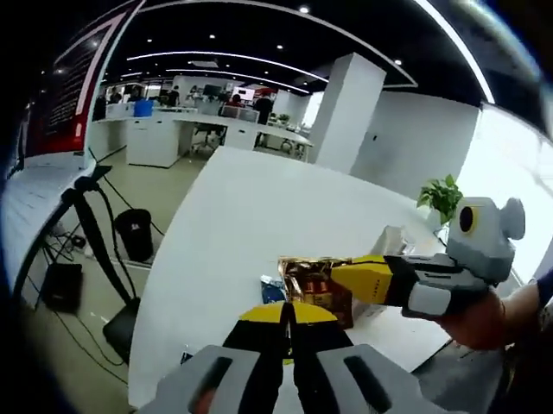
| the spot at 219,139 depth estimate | 3.3m |
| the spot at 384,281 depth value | 0.1m |
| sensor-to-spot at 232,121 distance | 2.6m |
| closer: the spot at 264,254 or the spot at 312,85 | the spot at 264,254 |
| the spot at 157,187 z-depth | 1.7m |
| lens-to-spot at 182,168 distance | 2.3m |
